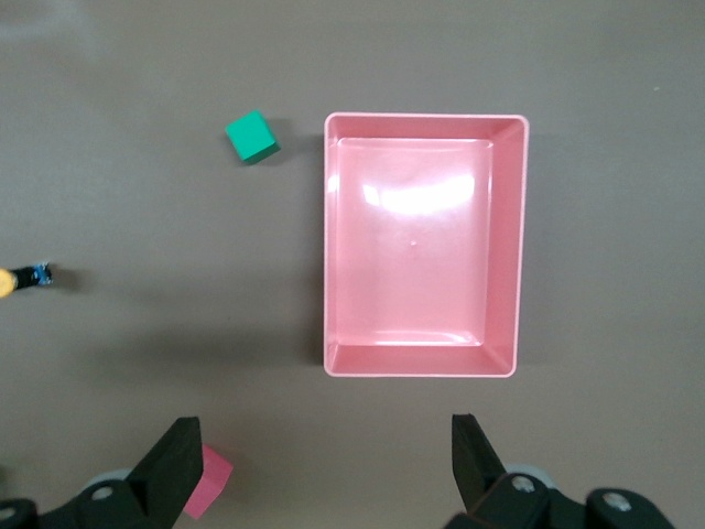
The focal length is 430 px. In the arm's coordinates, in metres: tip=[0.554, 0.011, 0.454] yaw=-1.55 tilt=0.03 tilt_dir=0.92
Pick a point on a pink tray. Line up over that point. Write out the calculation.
Pink tray: at (518, 243)
Spot straight below the gripper: (352, 276)
Offset right in the picture ≈ 0.209 m
Offset up in the picture ≈ 0.050 m
Picture right, in the arm's axes = (cos(yaw), sin(yaw)) = (cos(-1.55), sin(-1.55)) = (0.021, -1.000)
Picture up, in the arm's axes = (-sin(yaw), cos(yaw)) = (1.000, 0.021)
Move = offset right × picture right + offset up × picture up = 0.209 × (0.021, -1.000) + 0.050 × (1.000, 0.021) = (0.054, -0.208) m
Goal = tip + move = (0.554, 0.011) + (0.054, -0.208) = (0.608, -0.197) m
Distance to move = √(0.054² + (-0.208)²) = 0.215 m
Lined up to begin with (within 0.02 m)? 0.215 ≥ 0.02, so no
